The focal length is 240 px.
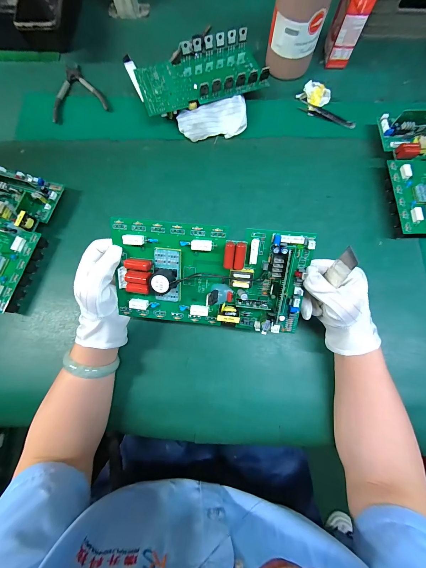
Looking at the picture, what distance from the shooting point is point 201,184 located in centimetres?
43.2

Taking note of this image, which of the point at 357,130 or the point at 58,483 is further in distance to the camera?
the point at 357,130

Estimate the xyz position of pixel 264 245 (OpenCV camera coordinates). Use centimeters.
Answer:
(5.7, -4.3, 26.4)

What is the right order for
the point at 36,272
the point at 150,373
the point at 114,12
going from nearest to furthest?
1. the point at 150,373
2. the point at 36,272
3. the point at 114,12

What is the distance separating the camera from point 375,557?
0.230 meters

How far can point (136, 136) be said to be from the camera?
1.529ft

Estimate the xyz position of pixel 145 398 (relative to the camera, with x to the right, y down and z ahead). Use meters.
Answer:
(-0.100, 0.170, 0.352)

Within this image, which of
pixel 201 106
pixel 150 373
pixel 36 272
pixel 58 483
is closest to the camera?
pixel 58 483

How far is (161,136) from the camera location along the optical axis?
46.0 cm

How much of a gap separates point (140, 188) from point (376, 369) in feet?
1.531

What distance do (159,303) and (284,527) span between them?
29.0cm

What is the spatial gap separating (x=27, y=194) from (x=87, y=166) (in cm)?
12.1

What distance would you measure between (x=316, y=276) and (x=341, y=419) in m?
0.210

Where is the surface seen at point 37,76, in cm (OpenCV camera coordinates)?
(-36.0, -42.6, 48.6)

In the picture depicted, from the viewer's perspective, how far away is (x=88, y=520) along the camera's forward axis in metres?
0.234

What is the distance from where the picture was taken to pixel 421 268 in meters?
0.388

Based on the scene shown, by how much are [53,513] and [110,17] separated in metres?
0.871

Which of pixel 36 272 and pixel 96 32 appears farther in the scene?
pixel 96 32

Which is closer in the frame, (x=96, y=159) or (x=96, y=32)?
(x=96, y=159)

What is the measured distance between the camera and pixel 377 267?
1.300 ft

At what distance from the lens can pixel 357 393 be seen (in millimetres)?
297

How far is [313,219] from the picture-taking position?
0.419m

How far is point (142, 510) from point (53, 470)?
11.1 centimetres
